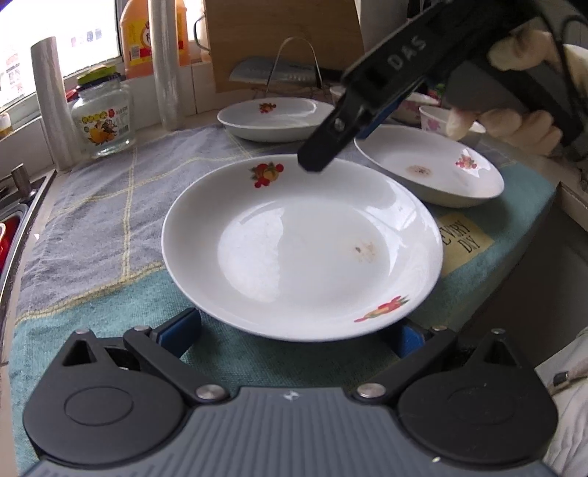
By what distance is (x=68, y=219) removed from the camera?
220 mm

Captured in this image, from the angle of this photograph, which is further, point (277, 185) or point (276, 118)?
point (276, 118)

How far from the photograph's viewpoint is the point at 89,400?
0.044 meters

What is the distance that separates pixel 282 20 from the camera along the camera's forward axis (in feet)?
1.324

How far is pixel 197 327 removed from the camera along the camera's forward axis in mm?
130

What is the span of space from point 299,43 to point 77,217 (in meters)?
0.494

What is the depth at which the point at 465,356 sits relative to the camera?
0.076 metres

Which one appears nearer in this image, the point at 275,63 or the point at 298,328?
the point at 298,328

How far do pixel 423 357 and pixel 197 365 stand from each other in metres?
0.108

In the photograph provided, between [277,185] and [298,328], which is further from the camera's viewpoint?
[277,185]

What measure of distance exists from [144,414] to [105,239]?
0.673 feet

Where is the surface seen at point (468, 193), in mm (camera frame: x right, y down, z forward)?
(201, -60, 258)

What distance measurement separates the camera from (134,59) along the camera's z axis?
0.367 m

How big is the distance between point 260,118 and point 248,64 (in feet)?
0.389

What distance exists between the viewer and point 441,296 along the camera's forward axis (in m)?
0.161

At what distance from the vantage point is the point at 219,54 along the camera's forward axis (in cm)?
38.5

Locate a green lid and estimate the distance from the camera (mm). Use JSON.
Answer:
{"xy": [97, 75], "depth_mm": 277}

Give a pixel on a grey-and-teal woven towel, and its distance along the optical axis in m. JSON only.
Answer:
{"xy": [92, 227], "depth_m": 0.211}

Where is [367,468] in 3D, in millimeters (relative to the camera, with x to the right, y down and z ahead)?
(14, 40, 36)
